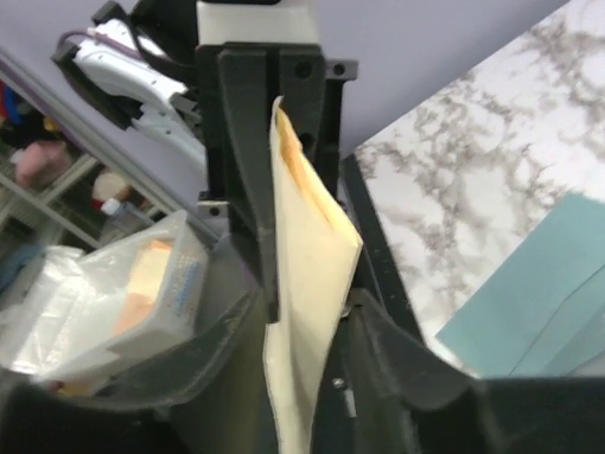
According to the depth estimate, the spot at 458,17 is 76 cm from the camera.
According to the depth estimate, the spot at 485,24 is 77 cm from the camera.
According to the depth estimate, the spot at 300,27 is 23 cm from the camera.
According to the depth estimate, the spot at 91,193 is 258 cm from the camera.
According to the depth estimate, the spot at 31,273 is 241 cm from the camera.
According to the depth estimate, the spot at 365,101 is 83 cm from the camera.
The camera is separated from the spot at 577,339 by 40 cm.
